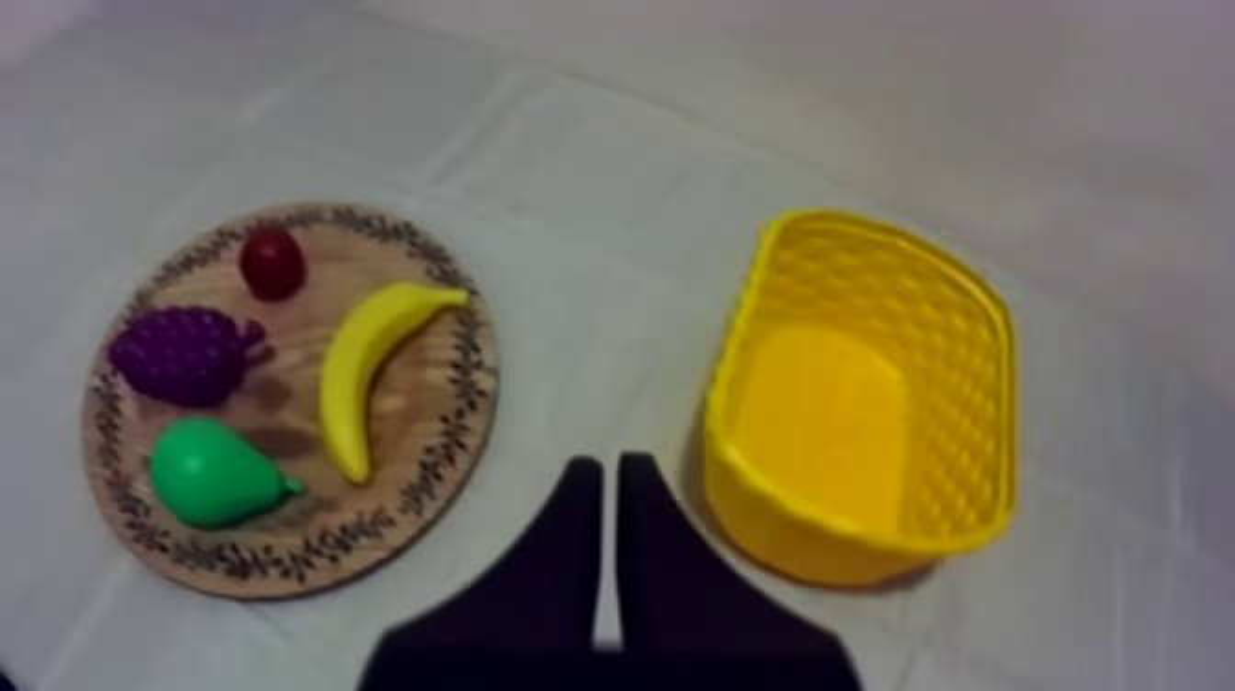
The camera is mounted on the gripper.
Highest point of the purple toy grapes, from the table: 1.9 inches
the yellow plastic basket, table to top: 4.3 inches
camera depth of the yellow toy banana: 16.8 inches
